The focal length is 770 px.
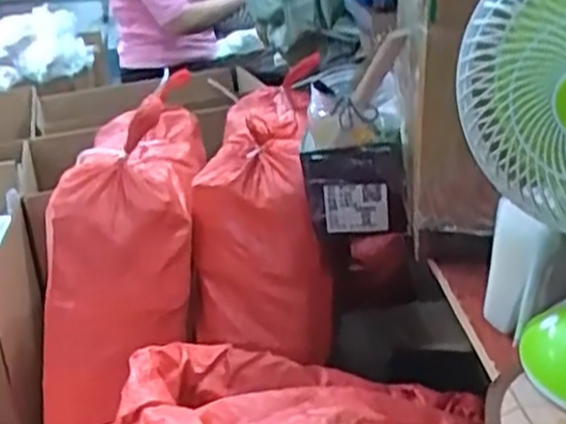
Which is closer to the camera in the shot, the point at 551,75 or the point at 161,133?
the point at 551,75

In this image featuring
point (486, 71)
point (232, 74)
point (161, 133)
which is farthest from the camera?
point (232, 74)

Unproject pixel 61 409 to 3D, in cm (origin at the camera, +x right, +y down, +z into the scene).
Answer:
(-30.5, 27.1, 105.6)

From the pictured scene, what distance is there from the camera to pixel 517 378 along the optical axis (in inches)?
24.47

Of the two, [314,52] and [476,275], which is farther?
[314,52]

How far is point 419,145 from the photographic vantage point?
2.557 ft

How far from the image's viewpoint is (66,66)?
269.7cm

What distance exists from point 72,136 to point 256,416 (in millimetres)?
1035

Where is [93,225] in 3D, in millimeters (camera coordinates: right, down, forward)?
(-240, 16, 973)

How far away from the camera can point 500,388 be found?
0.621 meters

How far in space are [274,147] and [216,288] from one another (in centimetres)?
20.5

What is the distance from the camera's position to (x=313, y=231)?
943 millimetres

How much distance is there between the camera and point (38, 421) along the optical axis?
1.113m

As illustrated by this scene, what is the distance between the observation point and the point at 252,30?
1940 mm

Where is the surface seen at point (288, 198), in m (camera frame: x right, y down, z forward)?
(0.007, -0.016, 0.959)

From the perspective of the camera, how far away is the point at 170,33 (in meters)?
1.728

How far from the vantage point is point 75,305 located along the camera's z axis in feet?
3.191

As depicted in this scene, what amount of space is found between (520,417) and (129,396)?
431mm

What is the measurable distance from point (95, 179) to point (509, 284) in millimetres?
533

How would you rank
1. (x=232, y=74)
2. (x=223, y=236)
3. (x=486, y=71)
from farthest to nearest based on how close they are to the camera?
(x=232, y=74) > (x=223, y=236) > (x=486, y=71)

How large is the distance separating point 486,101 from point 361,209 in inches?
13.42

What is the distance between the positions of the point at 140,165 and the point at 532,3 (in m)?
0.619
